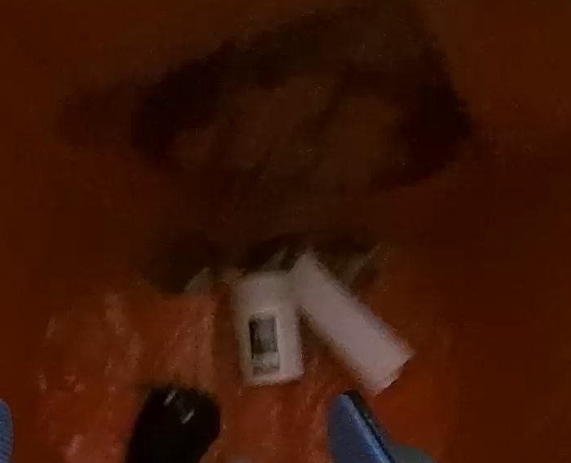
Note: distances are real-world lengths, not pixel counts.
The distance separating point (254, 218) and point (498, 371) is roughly 21 centimeters.
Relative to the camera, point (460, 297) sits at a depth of 39 centimeters.
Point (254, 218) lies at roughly 34 centimeters from the camera.
